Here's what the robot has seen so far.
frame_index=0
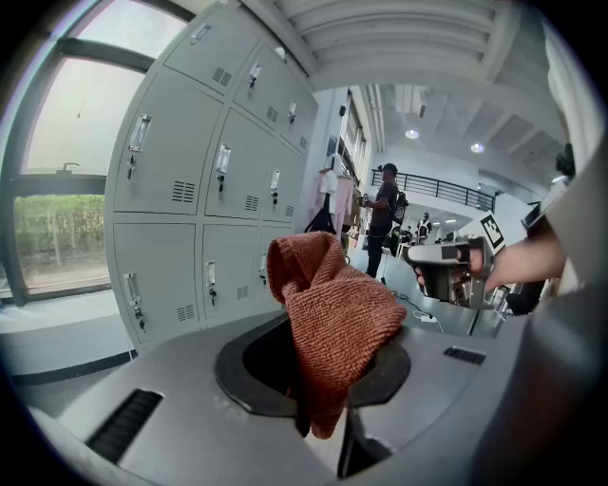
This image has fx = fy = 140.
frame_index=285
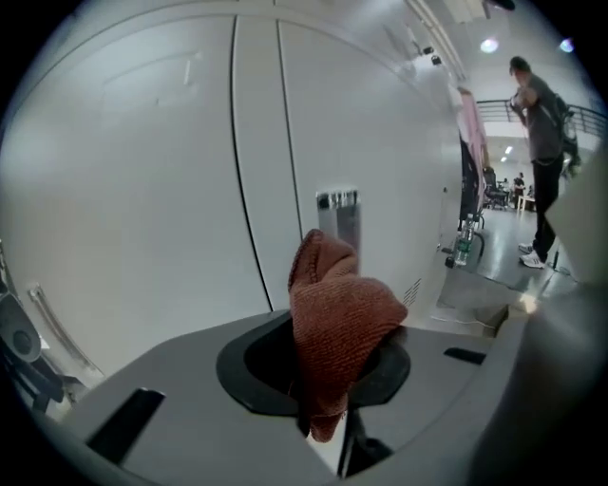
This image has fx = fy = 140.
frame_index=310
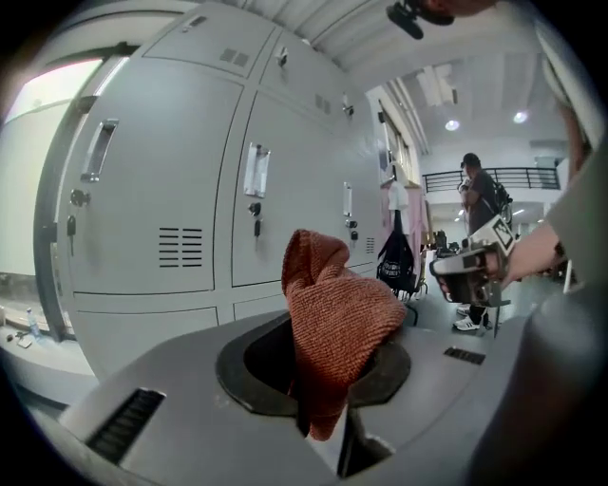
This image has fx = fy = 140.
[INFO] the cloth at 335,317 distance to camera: 0.069 m
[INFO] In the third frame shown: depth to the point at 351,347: 0.062 m
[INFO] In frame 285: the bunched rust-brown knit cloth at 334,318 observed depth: 0.070 m
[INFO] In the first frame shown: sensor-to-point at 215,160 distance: 0.380 m
